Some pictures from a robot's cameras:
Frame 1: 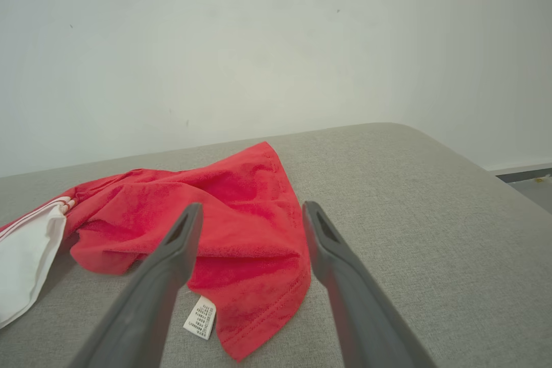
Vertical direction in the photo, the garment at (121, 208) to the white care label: down.
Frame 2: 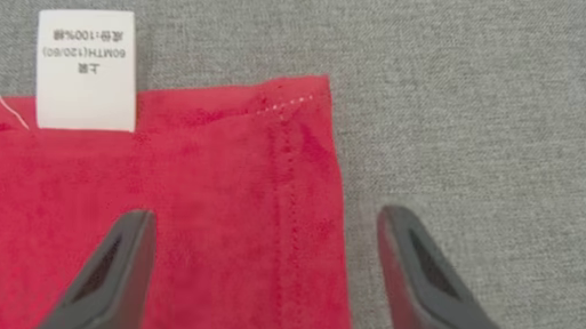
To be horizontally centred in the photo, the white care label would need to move right.
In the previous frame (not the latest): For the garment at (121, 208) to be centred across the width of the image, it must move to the right.
